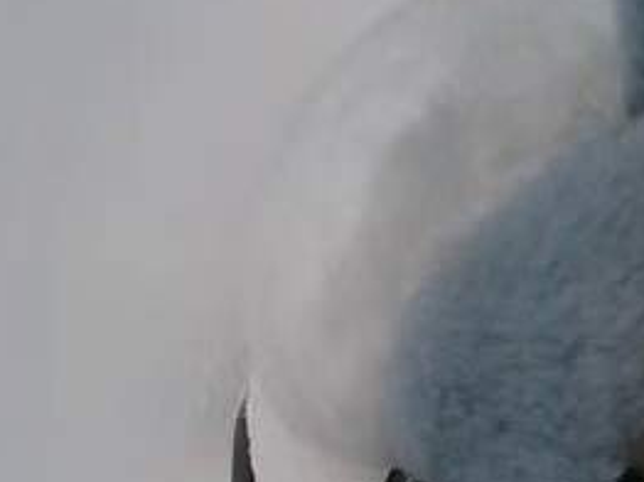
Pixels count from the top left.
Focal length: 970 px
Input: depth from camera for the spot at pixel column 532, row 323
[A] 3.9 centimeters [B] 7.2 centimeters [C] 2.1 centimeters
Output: [B]
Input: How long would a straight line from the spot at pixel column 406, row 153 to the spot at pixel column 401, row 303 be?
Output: 1.3 centimeters
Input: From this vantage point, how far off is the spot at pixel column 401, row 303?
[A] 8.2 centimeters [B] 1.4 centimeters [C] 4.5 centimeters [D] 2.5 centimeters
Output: [A]
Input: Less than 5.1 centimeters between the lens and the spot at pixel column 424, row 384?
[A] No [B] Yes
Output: [A]
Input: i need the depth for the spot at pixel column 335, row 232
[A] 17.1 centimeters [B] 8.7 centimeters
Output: [B]
